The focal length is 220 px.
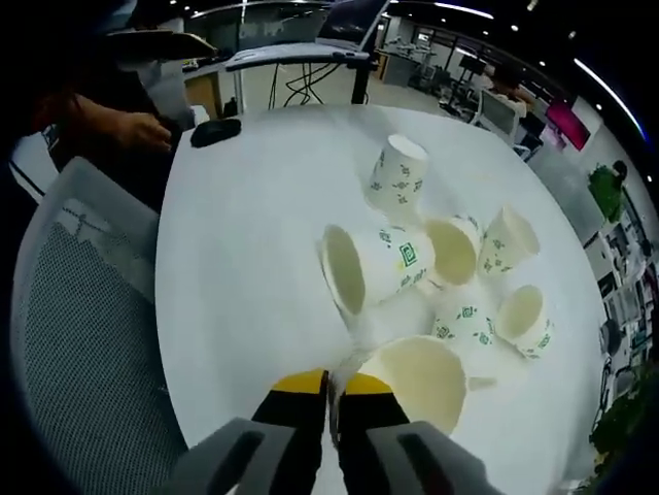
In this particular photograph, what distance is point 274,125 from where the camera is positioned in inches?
13.68

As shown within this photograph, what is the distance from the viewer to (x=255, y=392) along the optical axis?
150 millimetres

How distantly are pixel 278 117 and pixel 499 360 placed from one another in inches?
21.98

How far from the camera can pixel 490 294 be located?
22.6 cm

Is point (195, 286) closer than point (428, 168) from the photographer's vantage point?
Yes

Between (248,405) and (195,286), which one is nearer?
(248,405)

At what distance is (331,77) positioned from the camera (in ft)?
9.26

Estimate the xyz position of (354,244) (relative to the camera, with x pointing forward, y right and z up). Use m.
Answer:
(0.151, 0.017, 0.013)

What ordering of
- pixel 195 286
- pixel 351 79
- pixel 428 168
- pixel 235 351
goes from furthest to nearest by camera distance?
pixel 351 79 → pixel 428 168 → pixel 195 286 → pixel 235 351

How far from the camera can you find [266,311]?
0.18m

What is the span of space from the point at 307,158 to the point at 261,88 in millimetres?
3182

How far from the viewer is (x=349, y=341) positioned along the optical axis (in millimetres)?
182

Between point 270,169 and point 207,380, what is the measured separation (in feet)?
0.88

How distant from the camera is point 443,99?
10.122 ft

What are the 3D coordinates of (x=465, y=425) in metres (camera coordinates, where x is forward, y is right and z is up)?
(0.147, 0.142, -0.169)

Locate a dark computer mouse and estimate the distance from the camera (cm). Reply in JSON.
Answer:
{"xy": [213, 131], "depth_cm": 30.1}

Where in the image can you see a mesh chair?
[82, 340]

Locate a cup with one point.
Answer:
(417, 377)

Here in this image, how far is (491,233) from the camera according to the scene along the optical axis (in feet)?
0.66

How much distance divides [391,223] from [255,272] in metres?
0.17
